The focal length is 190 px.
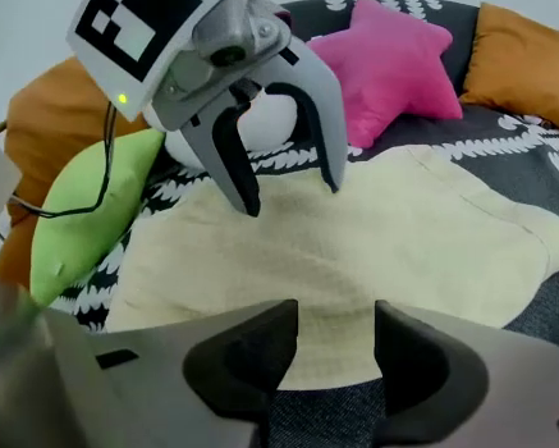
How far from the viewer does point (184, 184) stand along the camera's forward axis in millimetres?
328

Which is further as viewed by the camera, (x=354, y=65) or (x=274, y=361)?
(x=354, y=65)

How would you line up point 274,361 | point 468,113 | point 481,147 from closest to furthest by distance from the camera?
point 274,361 < point 481,147 < point 468,113

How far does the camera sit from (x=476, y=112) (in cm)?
22.5

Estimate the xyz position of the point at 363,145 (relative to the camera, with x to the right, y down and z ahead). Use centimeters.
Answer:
(13.4, -13.0, 27.8)

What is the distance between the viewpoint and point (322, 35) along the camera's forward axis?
29.9cm

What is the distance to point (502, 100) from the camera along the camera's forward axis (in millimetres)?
184

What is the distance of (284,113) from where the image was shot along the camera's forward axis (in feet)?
1.087

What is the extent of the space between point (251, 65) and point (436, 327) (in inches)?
5.86

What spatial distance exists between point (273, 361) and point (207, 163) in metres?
0.126

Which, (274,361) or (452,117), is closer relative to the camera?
(274,361)

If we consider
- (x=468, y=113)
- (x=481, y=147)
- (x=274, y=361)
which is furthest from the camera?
(x=468, y=113)

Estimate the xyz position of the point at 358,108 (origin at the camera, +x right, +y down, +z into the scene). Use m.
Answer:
(0.119, -0.186, 0.257)

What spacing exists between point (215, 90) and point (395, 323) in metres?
0.151

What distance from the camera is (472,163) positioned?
0.162m

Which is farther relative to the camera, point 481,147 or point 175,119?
point 481,147

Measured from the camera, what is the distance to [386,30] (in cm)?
19.8

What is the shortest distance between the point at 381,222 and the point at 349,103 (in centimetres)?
22.4

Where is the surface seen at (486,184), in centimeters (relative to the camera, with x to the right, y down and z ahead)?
(23.6, -4.1, 13.9)

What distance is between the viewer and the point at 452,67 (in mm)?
263

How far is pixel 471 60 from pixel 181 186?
2.307ft

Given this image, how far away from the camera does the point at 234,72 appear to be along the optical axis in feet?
0.295

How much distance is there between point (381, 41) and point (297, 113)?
8.10 inches
